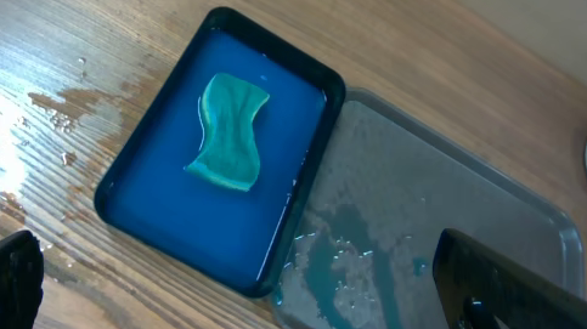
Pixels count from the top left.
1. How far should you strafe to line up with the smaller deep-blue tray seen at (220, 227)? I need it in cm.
left by 1.8 cm
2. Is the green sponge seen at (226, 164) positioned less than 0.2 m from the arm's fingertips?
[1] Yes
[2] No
2
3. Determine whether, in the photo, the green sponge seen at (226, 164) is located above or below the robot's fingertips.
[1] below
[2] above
2
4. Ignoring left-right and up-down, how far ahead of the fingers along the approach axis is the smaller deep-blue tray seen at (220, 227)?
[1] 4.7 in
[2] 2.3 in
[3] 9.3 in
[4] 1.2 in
3
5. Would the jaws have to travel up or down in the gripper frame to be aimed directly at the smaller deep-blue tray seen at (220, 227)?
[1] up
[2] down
2
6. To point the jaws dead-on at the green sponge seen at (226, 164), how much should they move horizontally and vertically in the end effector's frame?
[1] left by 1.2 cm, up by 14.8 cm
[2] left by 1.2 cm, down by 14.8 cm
2
